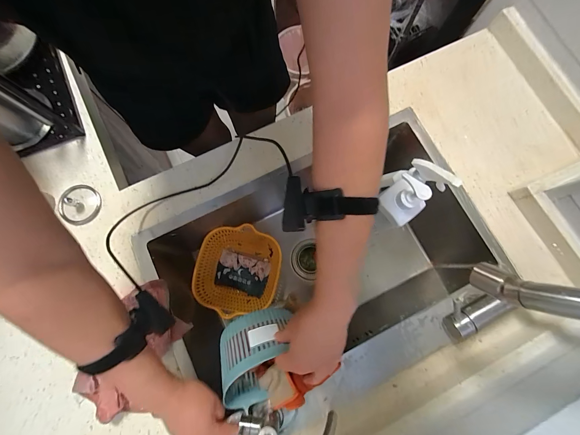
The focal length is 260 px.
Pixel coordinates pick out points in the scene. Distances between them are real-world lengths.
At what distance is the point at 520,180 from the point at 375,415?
0.545m

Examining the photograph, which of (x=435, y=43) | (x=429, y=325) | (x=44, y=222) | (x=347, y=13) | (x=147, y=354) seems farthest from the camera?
(x=435, y=43)

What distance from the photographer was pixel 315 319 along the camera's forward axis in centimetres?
33.2

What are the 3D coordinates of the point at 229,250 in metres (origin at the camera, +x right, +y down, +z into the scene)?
(-0.164, 0.089, 0.710)

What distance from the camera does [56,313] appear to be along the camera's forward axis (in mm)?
266

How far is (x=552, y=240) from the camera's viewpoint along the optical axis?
495mm

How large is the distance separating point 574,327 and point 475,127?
41.4cm

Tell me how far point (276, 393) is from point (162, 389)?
0.183 metres

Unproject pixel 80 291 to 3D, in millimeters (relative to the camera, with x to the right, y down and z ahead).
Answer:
(-226, 79, 284)

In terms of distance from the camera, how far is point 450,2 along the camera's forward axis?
0.677 m

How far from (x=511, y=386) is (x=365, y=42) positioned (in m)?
0.513

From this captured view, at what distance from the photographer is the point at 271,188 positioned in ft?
2.321

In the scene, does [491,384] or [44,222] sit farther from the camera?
[491,384]

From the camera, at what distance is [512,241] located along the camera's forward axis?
521 millimetres

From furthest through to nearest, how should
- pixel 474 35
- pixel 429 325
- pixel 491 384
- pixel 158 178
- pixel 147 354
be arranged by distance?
pixel 474 35 → pixel 158 178 → pixel 429 325 → pixel 491 384 → pixel 147 354

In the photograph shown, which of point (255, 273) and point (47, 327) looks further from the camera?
point (255, 273)

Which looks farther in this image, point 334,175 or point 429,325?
point 429,325

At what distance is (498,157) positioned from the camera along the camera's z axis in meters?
0.562

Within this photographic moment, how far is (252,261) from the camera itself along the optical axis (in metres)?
0.703

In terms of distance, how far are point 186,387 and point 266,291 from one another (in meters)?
0.323

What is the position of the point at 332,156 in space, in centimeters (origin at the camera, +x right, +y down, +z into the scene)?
(4.8, -6.9, 29.8)

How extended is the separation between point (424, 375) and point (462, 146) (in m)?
0.460

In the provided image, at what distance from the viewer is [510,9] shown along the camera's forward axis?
566 millimetres
